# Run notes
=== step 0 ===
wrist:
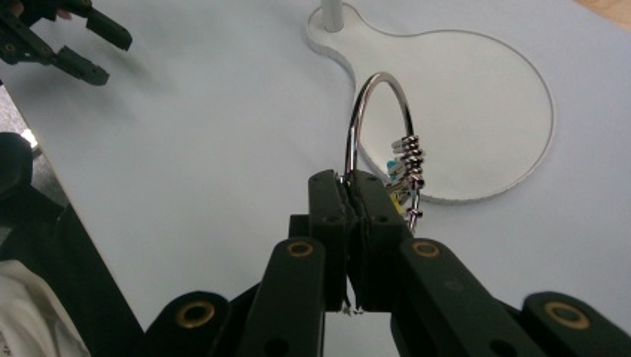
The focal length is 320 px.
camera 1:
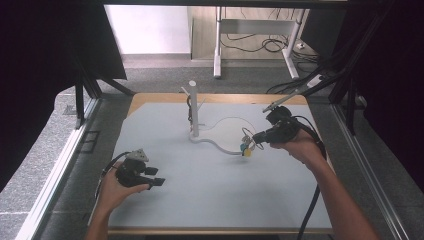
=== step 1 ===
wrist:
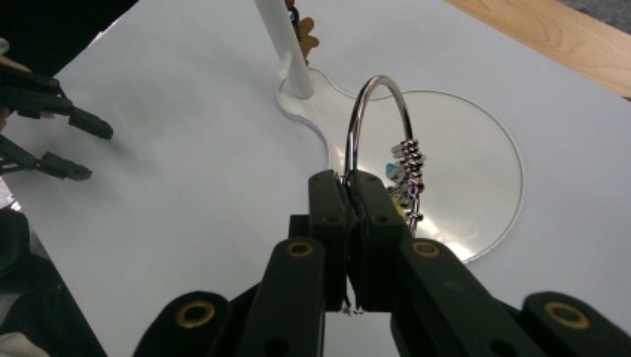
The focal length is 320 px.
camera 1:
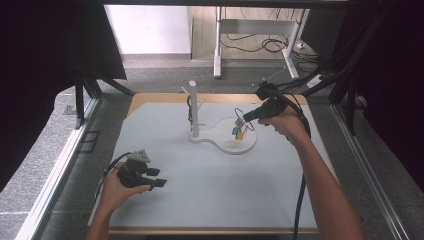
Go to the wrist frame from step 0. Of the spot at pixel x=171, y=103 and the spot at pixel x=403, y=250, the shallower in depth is the spot at pixel x=403, y=250.
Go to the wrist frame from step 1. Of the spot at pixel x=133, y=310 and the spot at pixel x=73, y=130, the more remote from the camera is the spot at pixel x=73, y=130.
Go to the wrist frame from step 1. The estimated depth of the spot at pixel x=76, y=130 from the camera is 40 centimetres.
